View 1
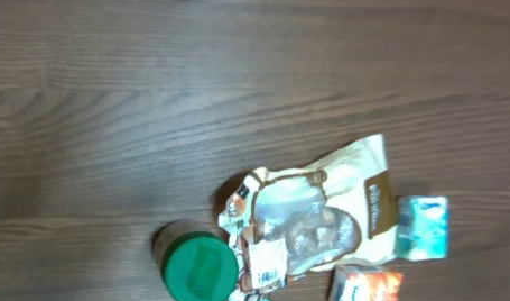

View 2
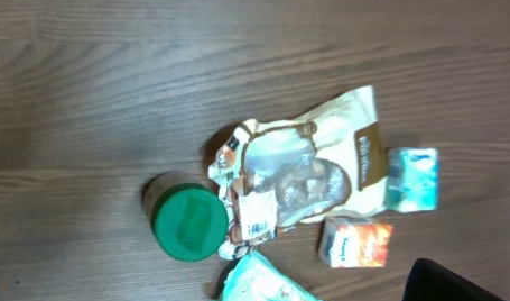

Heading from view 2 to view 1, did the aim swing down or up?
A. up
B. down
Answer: A
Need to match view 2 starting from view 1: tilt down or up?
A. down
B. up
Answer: A
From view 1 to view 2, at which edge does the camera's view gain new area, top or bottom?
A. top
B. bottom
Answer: B
